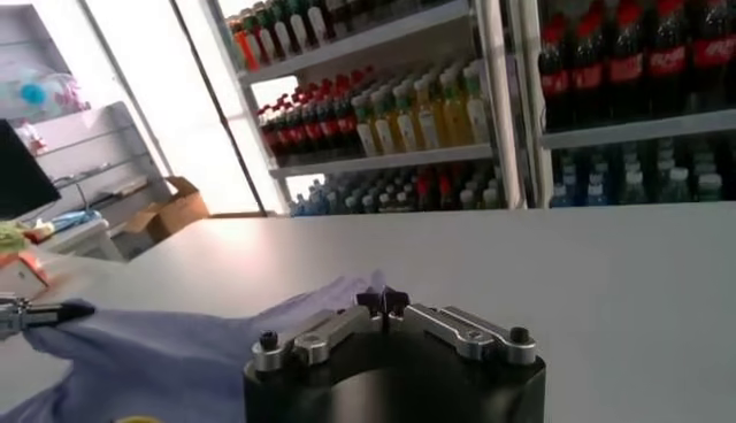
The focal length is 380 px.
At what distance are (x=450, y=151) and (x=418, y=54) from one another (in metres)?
0.469

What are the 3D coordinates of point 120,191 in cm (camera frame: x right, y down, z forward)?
(-193.1, -16.8, 286.4)

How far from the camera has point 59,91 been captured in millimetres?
2620

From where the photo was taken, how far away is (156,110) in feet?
8.840

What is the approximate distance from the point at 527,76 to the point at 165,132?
8.845 feet

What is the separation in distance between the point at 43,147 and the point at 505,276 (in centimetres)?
329.1

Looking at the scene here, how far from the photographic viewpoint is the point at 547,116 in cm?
89.9

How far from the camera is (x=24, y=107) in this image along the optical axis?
2.512 meters

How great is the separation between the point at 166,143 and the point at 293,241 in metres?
2.697

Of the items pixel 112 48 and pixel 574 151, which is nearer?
pixel 574 151

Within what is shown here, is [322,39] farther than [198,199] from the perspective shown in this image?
No

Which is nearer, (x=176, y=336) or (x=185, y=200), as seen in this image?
(x=176, y=336)

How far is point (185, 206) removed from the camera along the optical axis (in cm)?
260.7

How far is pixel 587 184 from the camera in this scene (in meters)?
0.995

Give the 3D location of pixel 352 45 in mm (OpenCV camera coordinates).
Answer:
(-55, -467, 1045)

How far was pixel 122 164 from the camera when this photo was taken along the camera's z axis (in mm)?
2902

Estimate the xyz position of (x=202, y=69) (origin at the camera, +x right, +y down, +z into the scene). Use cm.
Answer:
(-56.8, -48.2, 125.6)

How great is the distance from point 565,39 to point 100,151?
315.1cm

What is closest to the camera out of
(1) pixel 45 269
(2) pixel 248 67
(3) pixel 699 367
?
(3) pixel 699 367

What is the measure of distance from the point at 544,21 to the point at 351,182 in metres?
0.815

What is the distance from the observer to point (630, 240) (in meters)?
0.392

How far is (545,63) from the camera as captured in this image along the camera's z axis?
846mm

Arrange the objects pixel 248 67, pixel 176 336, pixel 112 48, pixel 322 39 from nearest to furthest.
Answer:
pixel 176 336, pixel 322 39, pixel 248 67, pixel 112 48
